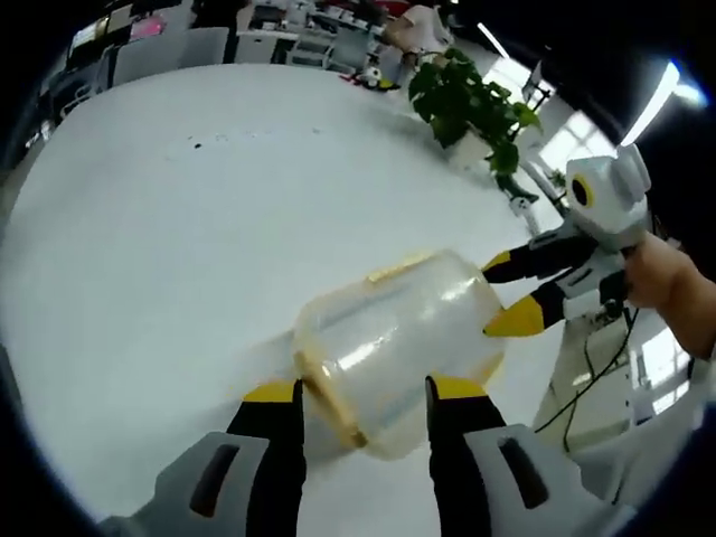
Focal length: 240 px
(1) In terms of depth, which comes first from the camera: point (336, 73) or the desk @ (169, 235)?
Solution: the desk @ (169, 235)
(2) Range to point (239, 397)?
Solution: approx. 14.0 cm
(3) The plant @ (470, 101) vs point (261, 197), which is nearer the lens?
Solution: point (261, 197)
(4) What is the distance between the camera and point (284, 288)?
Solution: approx. 20.4 cm
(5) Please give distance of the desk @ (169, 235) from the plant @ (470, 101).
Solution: approx. 57.1 cm
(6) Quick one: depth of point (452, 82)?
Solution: approx. 38.0 cm
